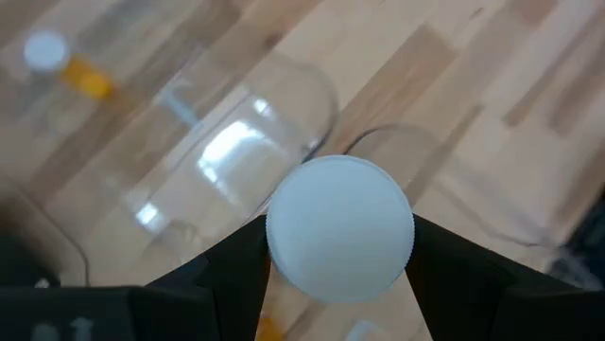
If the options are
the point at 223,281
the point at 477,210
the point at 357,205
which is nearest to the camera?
the point at 223,281

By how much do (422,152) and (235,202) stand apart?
175 millimetres

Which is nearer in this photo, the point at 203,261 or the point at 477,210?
the point at 203,261

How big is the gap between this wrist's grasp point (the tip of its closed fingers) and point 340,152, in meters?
0.173

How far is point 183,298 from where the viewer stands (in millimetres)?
48

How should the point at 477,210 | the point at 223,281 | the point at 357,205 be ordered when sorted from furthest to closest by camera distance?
the point at 477,210 > the point at 357,205 > the point at 223,281

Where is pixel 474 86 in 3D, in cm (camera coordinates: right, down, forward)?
(16.4, -8.4, 29.6)

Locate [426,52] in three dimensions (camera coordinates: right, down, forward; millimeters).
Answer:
(118, -118, 296)

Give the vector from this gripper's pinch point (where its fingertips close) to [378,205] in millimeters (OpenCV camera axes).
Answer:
(11, -10, -23)

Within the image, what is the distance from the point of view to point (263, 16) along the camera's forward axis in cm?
28.8

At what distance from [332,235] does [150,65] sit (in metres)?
0.266

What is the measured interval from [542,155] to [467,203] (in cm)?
9.1

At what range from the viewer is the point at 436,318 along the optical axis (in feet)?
0.262

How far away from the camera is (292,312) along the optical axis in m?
0.257

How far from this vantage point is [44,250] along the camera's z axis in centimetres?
25.1

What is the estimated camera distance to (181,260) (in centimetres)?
25.7

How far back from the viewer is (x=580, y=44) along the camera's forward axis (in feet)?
1.018

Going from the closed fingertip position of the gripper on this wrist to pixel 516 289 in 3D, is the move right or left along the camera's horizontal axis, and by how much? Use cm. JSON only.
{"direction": "right", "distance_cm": 2.8}

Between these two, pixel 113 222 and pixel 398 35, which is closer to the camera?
pixel 113 222

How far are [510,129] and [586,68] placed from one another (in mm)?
108

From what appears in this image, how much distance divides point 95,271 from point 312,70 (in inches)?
10.07

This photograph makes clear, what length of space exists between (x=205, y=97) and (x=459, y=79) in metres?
0.242

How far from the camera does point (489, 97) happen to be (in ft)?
0.969

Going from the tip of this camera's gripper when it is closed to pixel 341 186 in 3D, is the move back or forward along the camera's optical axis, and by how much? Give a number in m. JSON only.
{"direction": "back", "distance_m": 0.021}

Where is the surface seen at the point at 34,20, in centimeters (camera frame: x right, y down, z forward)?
(-24.3, -13.7, 27.2)

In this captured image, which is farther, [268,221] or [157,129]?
[157,129]

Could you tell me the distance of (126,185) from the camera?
26.2 centimetres
